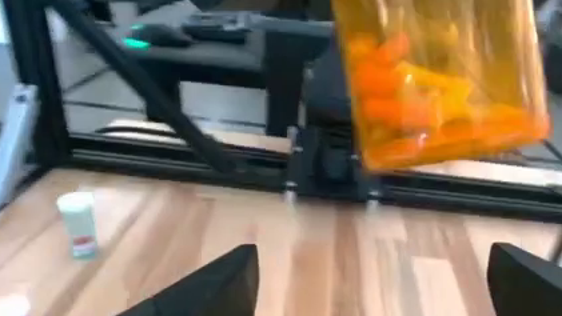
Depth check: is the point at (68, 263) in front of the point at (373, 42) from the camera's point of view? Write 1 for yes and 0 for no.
0
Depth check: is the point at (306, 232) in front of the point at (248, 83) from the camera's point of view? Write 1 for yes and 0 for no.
1
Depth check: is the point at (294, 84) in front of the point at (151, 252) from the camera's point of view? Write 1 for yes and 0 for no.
0
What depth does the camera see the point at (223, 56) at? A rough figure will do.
37 inches
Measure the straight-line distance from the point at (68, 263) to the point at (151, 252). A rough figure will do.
3 inches
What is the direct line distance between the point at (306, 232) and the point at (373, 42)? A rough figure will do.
16 inches
